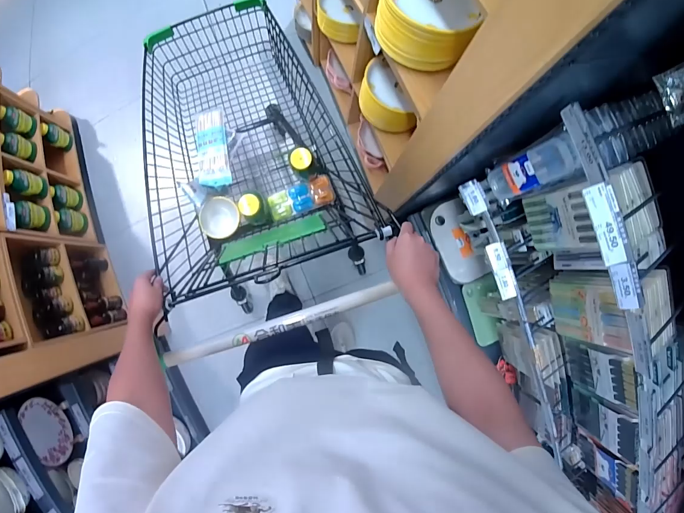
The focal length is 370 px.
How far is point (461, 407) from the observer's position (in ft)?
1.376

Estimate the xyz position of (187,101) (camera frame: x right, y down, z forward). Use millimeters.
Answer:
(-502, -503, 1060)

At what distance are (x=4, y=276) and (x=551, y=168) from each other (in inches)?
54.33

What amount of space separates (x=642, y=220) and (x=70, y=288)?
163.7 cm

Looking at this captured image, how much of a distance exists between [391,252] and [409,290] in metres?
0.079

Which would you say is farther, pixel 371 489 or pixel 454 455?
pixel 454 455

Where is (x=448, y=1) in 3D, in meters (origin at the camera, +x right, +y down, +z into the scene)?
(0.207, -0.493, 0.576)

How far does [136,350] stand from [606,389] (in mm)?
801

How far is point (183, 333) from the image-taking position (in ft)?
4.825

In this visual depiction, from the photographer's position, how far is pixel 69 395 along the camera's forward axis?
2.561 feet

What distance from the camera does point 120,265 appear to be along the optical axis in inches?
58.02

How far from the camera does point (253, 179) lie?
3.683 feet

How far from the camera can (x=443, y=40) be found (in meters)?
0.598

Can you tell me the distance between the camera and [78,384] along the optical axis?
2.669 feet

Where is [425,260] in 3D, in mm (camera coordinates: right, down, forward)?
(136, 7, 595)

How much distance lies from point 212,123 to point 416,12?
2.379 ft

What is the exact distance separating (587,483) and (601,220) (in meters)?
1.036

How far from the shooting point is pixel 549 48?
0.244 meters

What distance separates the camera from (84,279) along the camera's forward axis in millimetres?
1344
